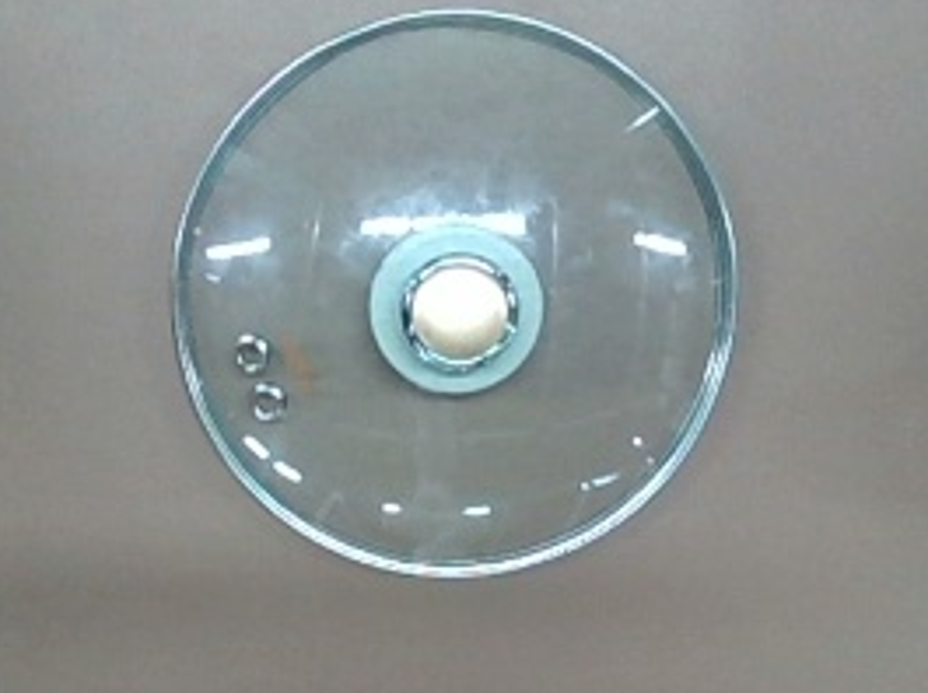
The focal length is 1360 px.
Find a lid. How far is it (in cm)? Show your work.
Position in the image: (456, 439)
Endpoints: (455, 12), (455, 579)
Apparent span = 579 - 12 = 567 px
True span ≈ 24.1 cm
Depth = focal length · true span / apparent span = 1360 · 24.1 / 567 = 57.8 cm
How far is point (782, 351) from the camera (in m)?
0.59
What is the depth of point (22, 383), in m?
0.58
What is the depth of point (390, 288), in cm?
55.3
